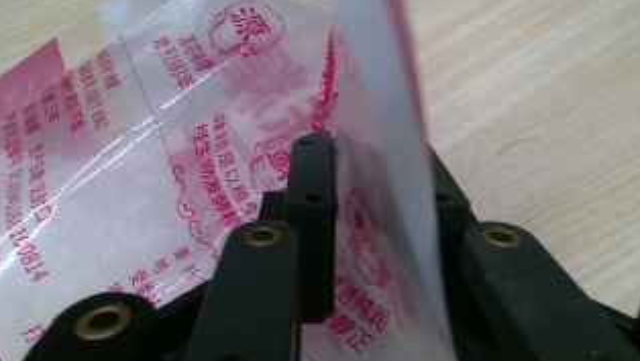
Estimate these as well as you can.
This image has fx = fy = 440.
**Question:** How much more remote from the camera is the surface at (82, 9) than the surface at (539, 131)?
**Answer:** 5.2 cm

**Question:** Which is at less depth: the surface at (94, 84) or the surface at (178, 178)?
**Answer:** the surface at (178, 178)

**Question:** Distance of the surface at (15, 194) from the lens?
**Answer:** 13.6 cm

